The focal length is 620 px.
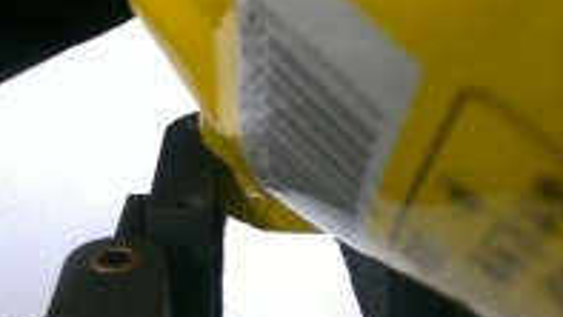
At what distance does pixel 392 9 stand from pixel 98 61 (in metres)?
0.361

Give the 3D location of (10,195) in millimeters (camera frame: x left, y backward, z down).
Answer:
(141, -312, 19)

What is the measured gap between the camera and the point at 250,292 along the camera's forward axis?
0.253 metres

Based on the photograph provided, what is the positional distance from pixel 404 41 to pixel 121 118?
310mm

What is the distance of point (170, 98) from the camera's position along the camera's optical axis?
13.69 inches

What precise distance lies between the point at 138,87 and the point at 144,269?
0.302 m

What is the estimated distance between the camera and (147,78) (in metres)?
0.366

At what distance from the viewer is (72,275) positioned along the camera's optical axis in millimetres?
71

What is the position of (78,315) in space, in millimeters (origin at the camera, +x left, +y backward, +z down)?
(21, -65, 17)

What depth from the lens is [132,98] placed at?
35.3 centimetres

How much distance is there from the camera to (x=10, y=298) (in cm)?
26.7

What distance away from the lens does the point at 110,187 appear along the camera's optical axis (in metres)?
0.306

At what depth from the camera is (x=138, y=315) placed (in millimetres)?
65

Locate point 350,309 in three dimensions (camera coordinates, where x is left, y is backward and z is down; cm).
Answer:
(-2.5, -24.1, 5.7)

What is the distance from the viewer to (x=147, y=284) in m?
0.070
